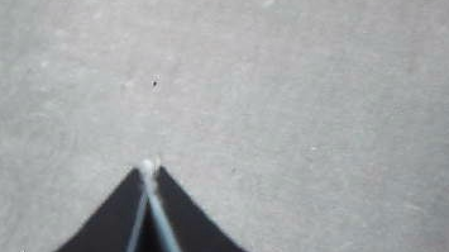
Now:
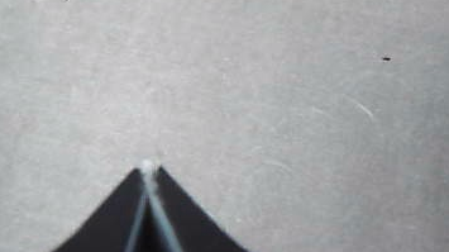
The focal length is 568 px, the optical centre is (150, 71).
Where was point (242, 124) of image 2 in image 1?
[331, 217]
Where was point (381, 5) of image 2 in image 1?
out of view
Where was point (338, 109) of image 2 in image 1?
[434, 206]
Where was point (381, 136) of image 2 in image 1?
out of view
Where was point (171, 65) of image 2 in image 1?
[257, 152]
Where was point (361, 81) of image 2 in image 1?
out of view
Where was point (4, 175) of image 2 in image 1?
out of view
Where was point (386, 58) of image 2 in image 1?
out of view
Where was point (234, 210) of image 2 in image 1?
out of view
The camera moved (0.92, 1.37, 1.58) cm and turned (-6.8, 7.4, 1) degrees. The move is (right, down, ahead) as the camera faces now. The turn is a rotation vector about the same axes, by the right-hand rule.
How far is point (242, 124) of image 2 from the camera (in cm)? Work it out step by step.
Same point in image 1: (331, 217)
Lens distortion: small
With the camera's turn undone = (331, 217) rotated by (6.8, -7.4, -1) degrees = (252, 141)
Shift in y = 141 − 124 = 17 px
Pixels from centre = 141 − 71 = 70 px
Depth = (focal length × move down − pixels from centre × move ahead) / shift = (568 × 1.37 − 70 × 1.58) / 17 = (778.16 − 110.6) / 17 = 667.56 / 17 = 39.3 cm
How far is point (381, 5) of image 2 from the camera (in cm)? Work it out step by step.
Same point in image 1: out of view, so can't triangulate
Depth ≈ 42.9 cm
